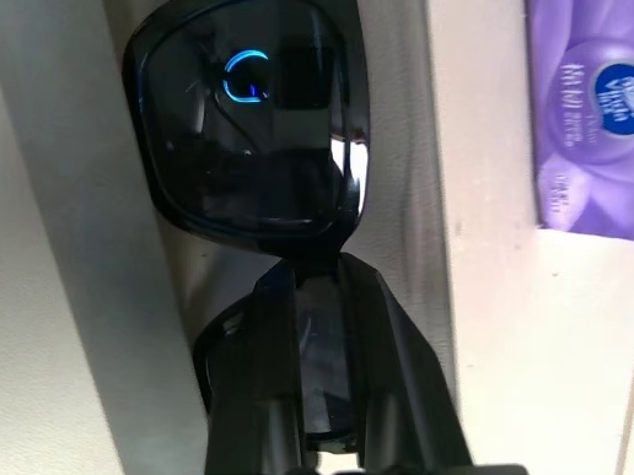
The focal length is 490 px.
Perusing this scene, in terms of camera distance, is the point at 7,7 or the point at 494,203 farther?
the point at 494,203

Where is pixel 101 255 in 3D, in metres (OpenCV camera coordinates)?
(-0.056, 0.005, 0.122)

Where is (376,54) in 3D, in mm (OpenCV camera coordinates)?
(20, -61, 165)

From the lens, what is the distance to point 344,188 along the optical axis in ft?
0.369

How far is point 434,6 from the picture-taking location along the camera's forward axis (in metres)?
0.179

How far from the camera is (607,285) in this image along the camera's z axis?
29.5cm

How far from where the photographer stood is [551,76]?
0.206m

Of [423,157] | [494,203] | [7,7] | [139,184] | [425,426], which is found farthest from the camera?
[494,203]

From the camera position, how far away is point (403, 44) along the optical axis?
0.172 metres

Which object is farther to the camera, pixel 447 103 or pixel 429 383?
pixel 447 103

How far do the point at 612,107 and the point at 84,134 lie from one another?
0.614 ft

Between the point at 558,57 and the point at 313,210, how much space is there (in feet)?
0.485

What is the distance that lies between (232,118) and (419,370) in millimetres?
66

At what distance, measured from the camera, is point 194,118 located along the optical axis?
107 mm

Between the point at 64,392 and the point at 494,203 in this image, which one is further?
the point at 494,203

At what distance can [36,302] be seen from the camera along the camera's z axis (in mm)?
114

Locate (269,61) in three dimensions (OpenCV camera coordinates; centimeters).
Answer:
(-1.0, -3.8, 10.5)

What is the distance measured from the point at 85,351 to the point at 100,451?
0.030 m

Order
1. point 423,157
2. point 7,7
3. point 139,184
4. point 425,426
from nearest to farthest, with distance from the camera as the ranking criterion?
point 425,426 < point 7,7 < point 139,184 < point 423,157

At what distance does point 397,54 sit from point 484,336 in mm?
132

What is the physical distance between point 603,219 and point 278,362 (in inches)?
6.85

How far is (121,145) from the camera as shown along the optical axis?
12.1cm

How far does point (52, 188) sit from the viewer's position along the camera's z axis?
0.113 m
